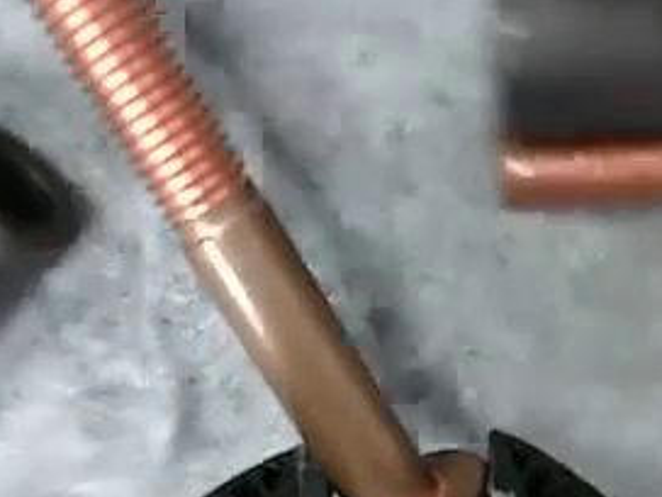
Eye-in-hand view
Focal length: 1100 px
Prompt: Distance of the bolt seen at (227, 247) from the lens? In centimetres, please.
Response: around 11.1 cm

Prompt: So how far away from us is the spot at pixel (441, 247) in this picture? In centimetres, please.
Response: around 12.8 cm

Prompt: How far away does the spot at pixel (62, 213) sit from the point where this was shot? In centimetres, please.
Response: around 12.9 cm

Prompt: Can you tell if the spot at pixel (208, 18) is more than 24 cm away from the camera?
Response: no

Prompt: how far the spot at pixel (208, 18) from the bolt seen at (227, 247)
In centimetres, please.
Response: around 2.5 cm

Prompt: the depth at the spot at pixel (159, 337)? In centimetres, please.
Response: around 13.6 cm

